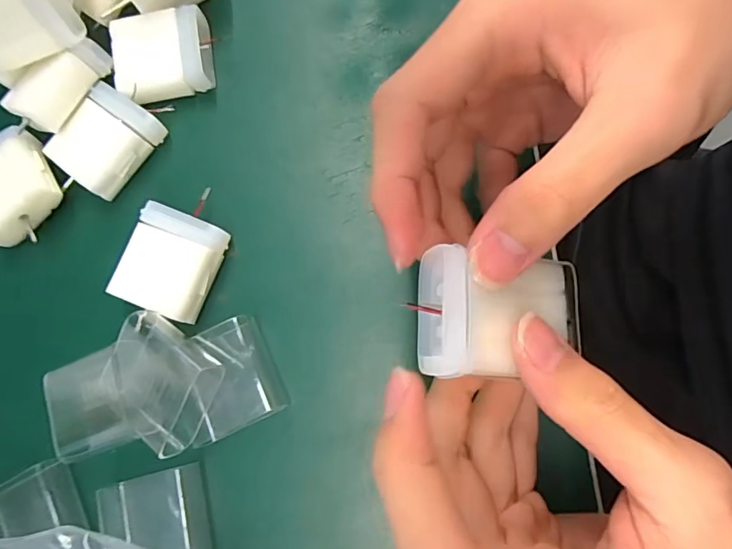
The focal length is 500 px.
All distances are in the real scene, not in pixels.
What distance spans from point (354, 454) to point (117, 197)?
17.4 cm

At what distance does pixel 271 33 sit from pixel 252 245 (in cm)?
11.9

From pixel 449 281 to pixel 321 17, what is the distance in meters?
0.180

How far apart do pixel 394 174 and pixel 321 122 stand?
115mm

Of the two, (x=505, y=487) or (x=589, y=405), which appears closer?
(x=589, y=405)

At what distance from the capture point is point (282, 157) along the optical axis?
0.811 feet

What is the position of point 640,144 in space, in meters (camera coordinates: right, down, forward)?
(0.076, -0.036, 0.138)

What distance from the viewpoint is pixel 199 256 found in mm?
225

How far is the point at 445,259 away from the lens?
0.163 m

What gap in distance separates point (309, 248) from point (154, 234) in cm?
7.1

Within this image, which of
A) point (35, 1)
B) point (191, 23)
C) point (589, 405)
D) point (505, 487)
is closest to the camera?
point (589, 405)

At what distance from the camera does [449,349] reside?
154mm

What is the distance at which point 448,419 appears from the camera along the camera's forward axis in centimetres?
16.0

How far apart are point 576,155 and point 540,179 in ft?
0.038

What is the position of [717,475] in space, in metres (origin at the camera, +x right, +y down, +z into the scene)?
(0.097, 0.055, 0.137)

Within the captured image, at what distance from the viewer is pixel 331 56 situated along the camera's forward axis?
0.843 ft

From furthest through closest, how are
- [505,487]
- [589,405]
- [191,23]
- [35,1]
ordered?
1. [191,23]
2. [35,1]
3. [505,487]
4. [589,405]

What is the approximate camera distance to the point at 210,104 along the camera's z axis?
0.261 meters

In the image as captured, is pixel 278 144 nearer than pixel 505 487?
No

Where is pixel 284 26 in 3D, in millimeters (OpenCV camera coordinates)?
(-44, -133, 268)

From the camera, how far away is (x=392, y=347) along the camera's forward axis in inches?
8.88

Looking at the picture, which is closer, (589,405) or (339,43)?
(589,405)

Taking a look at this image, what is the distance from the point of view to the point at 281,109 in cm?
25.4
